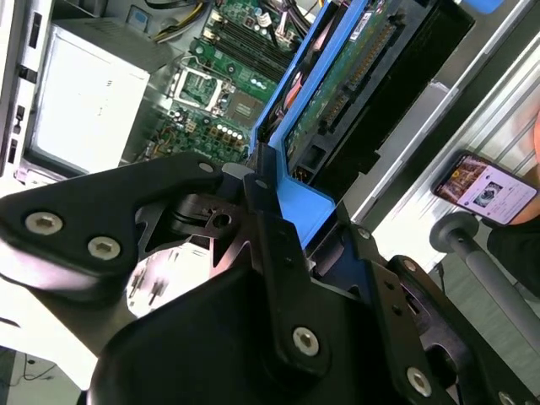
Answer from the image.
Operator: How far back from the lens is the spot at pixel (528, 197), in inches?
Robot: Somewhere near 20.6 in.
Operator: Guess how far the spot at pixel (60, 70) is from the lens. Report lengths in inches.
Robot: It's roughly 10.9 in from the lens.
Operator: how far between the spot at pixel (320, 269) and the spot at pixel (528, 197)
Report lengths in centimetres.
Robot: Looks like 55.9 cm.
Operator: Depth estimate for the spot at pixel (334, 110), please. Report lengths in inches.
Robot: It's 4.9 in away.
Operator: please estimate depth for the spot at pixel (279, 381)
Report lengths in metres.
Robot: The camera is 0.061 m from the spot at pixel (279, 381).
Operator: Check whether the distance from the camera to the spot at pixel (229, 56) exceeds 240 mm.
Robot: yes
